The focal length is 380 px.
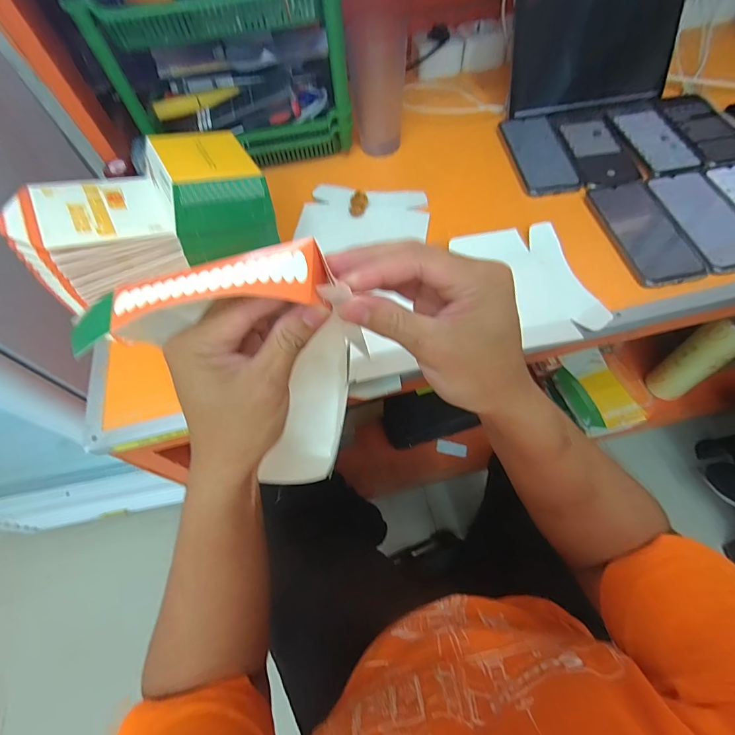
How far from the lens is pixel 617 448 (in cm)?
123.3

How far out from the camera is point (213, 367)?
0.207 m

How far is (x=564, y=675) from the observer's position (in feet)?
0.857

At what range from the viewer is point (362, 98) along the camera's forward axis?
21.57 inches

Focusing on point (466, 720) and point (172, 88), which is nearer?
point (466, 720)

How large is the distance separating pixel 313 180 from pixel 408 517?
3.205 ft

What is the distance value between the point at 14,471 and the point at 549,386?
1383 mm

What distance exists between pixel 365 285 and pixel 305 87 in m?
0.579

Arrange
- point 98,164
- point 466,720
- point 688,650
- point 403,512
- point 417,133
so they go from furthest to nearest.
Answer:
1. point 403,512
2. point 417,133
3. point 98,164
4. point 466,720
5. point 688,650

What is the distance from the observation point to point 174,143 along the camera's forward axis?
0.402 meters

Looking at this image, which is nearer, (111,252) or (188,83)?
(111,252)

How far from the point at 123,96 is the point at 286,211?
0.234 metres

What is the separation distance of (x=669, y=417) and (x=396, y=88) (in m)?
1.204

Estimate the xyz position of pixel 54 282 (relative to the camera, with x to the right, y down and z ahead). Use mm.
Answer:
(-311, -84, 379)

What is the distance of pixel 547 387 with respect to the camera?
3.230 feet

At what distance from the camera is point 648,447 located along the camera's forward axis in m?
1.184

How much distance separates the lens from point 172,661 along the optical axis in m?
0.282

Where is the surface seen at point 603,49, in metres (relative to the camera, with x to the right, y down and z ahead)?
(0.361, -0.487, 0.586)

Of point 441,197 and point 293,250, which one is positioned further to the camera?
point 441,197

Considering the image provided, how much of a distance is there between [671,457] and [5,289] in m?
1.596

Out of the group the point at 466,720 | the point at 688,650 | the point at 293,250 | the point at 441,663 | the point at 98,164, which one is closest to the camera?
the point at 293,250

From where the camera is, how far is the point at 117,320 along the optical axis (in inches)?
7.41

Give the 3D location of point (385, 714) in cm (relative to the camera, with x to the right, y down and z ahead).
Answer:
(1.2, 23.1, 25.5)
